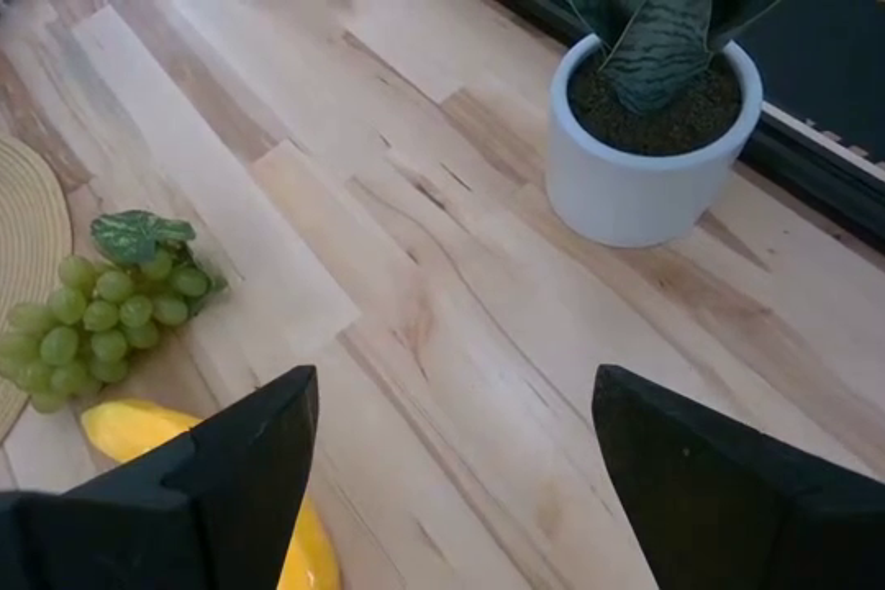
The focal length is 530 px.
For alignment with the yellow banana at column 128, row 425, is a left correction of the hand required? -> yes
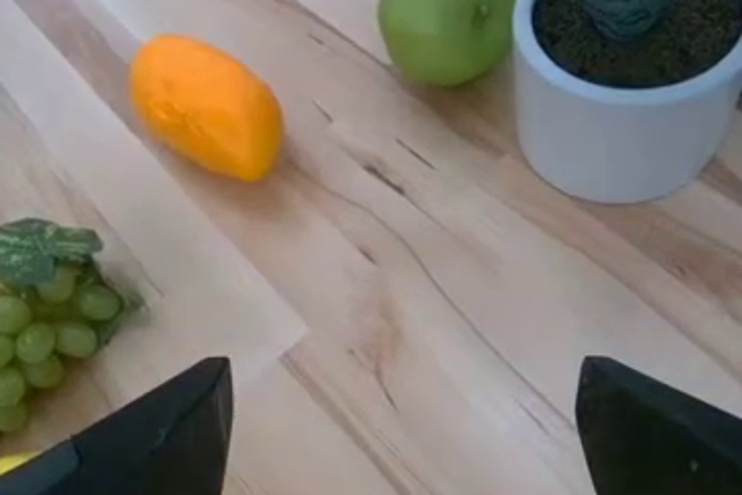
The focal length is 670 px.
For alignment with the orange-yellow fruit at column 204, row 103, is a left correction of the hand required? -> yes
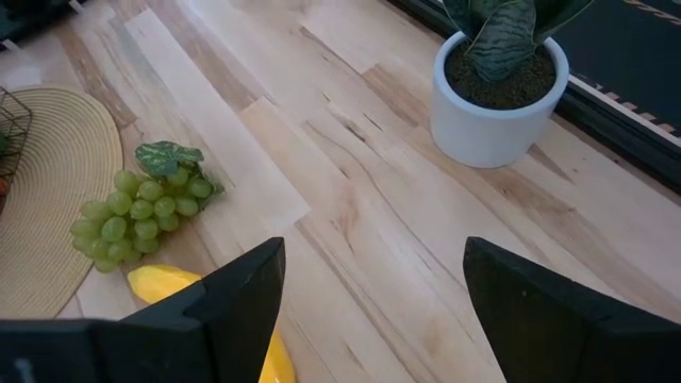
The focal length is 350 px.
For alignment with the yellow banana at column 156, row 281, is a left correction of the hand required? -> yes
